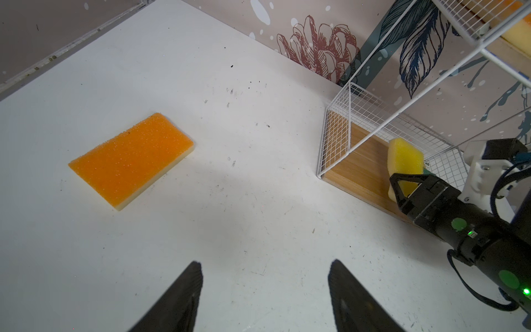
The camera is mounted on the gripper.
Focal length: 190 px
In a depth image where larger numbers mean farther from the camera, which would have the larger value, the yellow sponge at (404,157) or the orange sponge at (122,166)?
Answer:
The yellow sponge.
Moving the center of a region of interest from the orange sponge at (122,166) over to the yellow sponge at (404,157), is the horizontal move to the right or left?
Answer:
Right.
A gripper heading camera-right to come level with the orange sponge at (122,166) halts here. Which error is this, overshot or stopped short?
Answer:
Overshot.
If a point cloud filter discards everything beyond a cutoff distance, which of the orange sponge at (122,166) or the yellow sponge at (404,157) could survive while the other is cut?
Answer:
The orange sponge.
